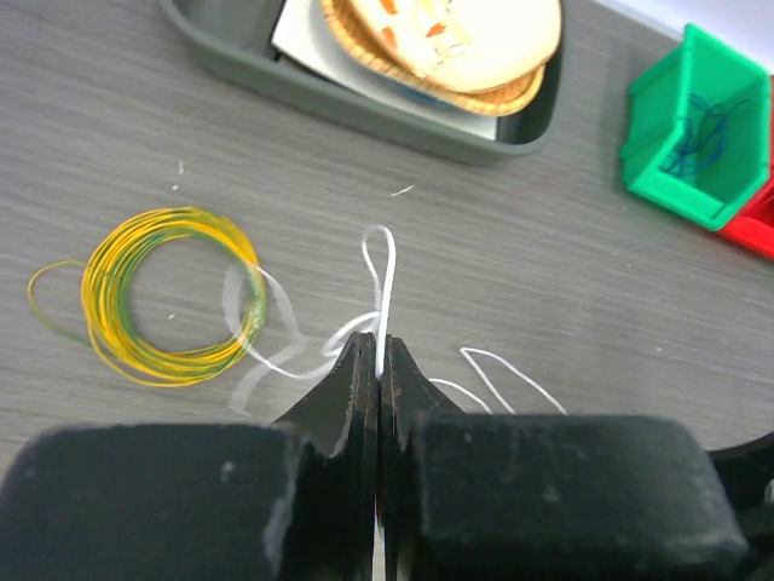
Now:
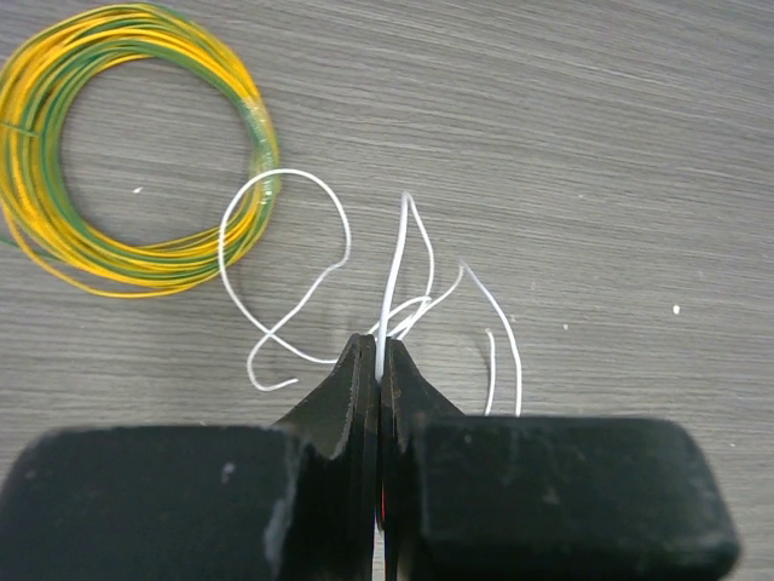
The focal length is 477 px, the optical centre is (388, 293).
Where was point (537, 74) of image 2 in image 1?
[442, 259]
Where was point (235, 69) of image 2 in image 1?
[244, 245]
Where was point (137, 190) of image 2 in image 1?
[171, 316]
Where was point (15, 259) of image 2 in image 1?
[86, 354]
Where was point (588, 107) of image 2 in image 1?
[476, 282]
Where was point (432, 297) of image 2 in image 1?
hidden
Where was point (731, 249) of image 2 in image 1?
[576, 385]
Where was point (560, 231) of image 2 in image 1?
[451, 364]
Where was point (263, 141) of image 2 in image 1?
[256, 293]
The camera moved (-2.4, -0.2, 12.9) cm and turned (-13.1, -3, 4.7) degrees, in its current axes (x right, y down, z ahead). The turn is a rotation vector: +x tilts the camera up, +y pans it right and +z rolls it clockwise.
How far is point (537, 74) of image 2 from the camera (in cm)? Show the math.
Match in image 1: (442, 259)
Lens distortion: small
Without the rotation = (442, 259) rotated by (13.1, 3, -4.7) degrees = (463, 139)
Shift in x = 463 - 537 = -74 px
Pixels from centre = 463 - 388 = 75 px
Depth = (focal length * move right - pixels from centre * move ahead) / shift = (477 * (-2.4) - 75 * 12.9) / (-74) = (-1144.8 - 967.5) / (-74) = -2112.3 / (-74) = 28.5 cm
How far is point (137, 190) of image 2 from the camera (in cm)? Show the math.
Match in image 1: (171, 316)
Lens distortion: small
Without the rotation = (171, 316) rotated by (13.1, 3, -4.7) degrees = (196, 223)
Shift in x = 196 - 137 = 59 px
Pixels from centre = 196 - 388 = -192 px
Depth = (focal length * move right - pixels from centre * move ahead) / shift = (477 * (-2.4) - (-192) * 12.9) / 59 = (-1144.8 - (-2476.8)) / 59 = 1332 / 59 = 22.6 cm
